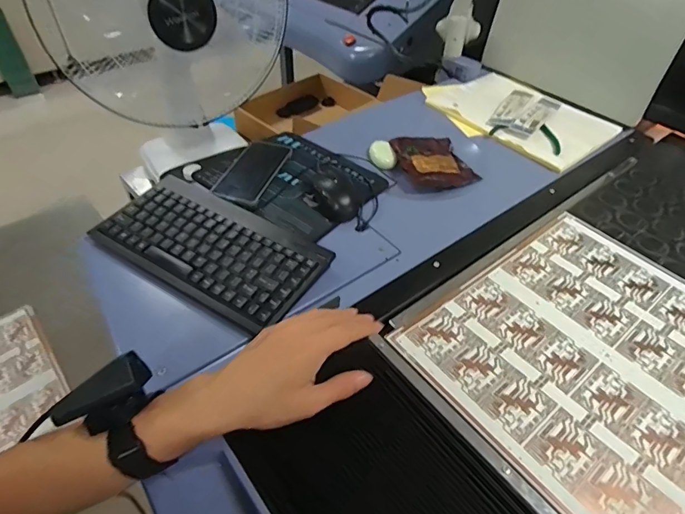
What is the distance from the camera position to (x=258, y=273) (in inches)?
20.46

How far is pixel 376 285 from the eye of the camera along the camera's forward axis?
54.9 cm

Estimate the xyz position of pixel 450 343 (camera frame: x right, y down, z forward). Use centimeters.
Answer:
(12.2, 9.7, 48.8)

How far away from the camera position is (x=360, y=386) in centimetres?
38.0

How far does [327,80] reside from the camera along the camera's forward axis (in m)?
1.472

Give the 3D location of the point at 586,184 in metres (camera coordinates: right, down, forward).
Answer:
(0.410, -0.122, 0.726)

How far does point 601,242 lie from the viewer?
62.2 centimetres

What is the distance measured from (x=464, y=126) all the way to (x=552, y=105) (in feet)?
0.761

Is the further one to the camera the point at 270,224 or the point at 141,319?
the point at 270,224

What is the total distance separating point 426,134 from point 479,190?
0.620 ft

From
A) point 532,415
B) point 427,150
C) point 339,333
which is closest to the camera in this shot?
point 339,333

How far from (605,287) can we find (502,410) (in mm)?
248

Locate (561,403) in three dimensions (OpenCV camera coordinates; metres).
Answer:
(0.225, 0.150, 0.443)

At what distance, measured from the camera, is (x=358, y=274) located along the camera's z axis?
1.832 ft

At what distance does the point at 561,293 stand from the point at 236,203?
46.0 centimetres

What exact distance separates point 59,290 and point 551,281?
3.326 feet

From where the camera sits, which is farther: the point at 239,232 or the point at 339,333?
the point at 239,232

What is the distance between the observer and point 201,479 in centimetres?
38.9

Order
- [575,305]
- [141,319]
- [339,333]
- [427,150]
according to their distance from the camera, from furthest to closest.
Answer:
[427,150] > [575,305] > [141,319] > [339,333]

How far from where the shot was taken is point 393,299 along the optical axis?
0.535 m

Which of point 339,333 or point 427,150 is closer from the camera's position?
point 339,333

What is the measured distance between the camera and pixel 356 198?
0.639 m

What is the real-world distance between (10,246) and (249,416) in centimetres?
94.8
